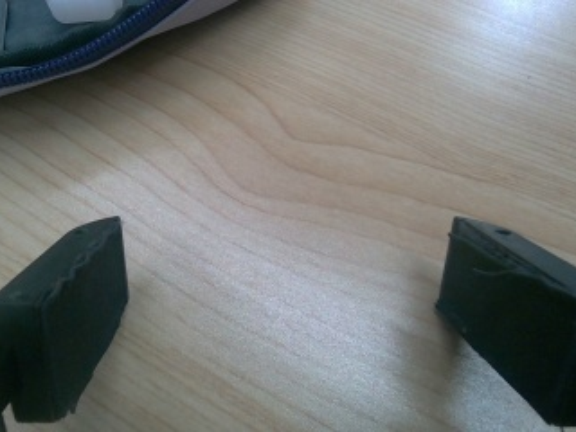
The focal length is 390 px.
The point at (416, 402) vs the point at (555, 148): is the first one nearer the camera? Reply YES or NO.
YES.

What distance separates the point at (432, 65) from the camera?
The camera is 5.8 inches from the point at (432, 65).

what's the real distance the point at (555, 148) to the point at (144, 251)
That's roughly 5.2 inches.

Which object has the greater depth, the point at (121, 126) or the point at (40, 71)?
The point at (121, 126) sits farther back.

